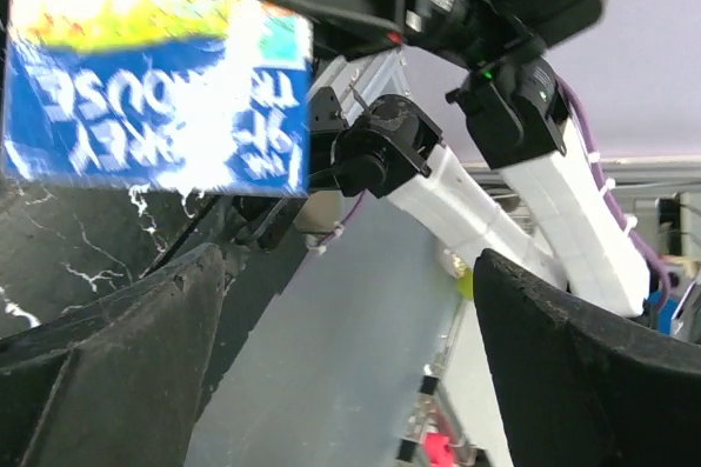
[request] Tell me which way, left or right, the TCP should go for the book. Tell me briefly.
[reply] For the book, it's left.
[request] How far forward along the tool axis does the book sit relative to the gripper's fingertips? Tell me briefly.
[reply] Around 9.3 cm forward.
